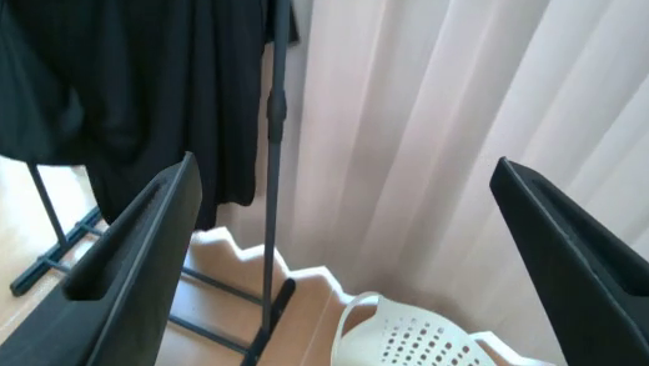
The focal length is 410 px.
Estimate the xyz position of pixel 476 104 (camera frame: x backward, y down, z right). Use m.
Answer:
(-0.816, -0.157, 0.303)

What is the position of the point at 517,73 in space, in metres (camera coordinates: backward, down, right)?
(-0.749, -0.202, 0.354)

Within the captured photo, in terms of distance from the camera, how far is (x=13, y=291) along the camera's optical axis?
1.165 m

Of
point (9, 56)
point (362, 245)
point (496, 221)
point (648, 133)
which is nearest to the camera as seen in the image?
point (9, 56)

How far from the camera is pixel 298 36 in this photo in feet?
2.790

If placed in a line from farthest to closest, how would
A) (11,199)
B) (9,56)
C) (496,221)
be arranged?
(11,199) > (496,221) > (9,56)

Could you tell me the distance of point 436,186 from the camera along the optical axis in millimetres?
977

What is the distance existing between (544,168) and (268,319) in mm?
796

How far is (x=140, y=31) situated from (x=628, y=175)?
0.930 meters

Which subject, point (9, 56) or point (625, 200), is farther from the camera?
point (625, 200)

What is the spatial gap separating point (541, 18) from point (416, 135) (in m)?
0.320

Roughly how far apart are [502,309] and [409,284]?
26.2 centimetres

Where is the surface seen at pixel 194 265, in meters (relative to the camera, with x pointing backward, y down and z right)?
(-1.324, 0.274, -0.433)

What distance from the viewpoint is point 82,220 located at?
1.322 meters

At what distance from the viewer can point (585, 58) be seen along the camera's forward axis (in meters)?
0.698

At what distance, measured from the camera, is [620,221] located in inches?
33.48

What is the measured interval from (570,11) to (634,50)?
0.123 meters

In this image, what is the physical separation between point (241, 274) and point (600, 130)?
1.052m

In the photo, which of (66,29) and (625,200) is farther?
(625,200)

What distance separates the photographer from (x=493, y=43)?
739mm

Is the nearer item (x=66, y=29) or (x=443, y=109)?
(x=66, y=29)

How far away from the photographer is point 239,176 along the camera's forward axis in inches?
38.14

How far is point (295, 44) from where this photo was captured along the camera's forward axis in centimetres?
85.8
